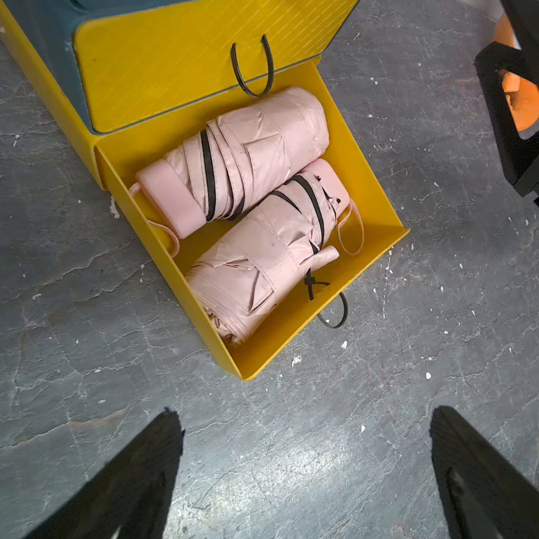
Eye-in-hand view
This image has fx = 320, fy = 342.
1. If a curtain were drawn across the photo starting from the left edge, would the yellow drawer located at 153,58 be hidden before the centre is?
yes
2. If the camera wanted to lean toward the yellow drawer located at 153,58, which way would it lean, left or right?
left
